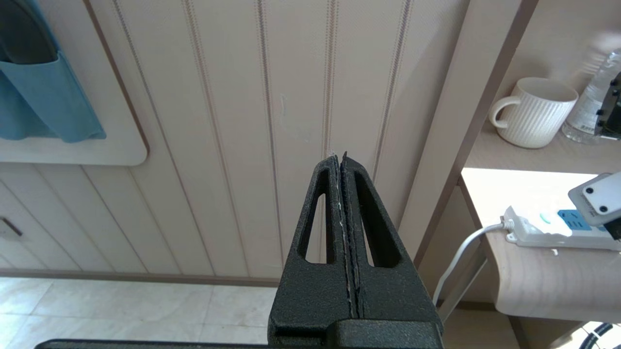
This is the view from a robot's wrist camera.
Report the depth value at the spot at (489, 132).
Answer:
Close to 0.553 metres.
From the viewpoint of this shot, is the spot at (397, 23) under 0.3 metres away? Answer yes or no.
Answer:
No
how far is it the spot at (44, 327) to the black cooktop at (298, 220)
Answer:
I can't answer that: there isn't a black cooktop in the photo.
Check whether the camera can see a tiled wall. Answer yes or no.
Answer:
No
is there a ribbed white mug here
Answer yes or no.
Answer:
Yes
